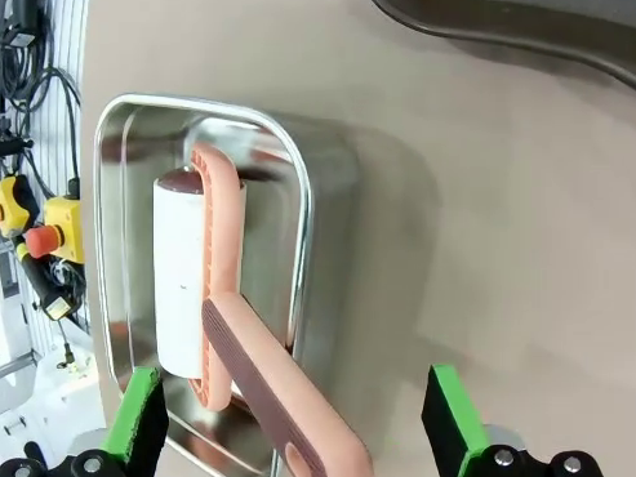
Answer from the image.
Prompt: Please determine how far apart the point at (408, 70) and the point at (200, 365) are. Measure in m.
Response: 0.168m

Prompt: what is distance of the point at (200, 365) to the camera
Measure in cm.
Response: 22.3cm

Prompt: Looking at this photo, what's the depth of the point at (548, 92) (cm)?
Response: 15.4cm

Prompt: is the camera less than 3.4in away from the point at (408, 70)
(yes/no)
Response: No

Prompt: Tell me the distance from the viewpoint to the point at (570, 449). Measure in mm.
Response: 174mm

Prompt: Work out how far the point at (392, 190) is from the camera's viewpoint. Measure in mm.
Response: 197mm

